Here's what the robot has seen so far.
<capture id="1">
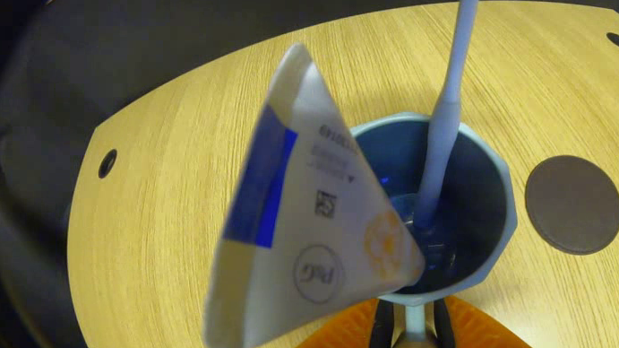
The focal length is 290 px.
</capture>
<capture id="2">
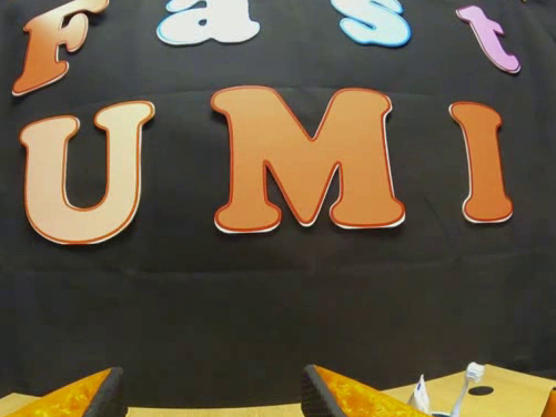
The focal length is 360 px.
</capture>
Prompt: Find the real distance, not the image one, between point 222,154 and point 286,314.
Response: 12.7 inches.

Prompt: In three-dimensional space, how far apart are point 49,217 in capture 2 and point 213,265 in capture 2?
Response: 12.1 inches.

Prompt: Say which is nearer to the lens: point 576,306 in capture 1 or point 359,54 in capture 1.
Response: Point 576,306 in capture 1.

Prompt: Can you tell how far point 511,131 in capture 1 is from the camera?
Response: 8.7 inches.

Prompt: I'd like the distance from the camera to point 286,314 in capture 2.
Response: 22.0 inches.

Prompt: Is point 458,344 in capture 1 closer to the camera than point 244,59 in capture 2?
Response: Yes.

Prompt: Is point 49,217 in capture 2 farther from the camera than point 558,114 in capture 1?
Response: Yes.

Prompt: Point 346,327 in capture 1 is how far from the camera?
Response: 3.9 inches.

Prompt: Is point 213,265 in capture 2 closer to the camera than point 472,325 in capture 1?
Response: No.

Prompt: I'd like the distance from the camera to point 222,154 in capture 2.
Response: 23.5 inches.

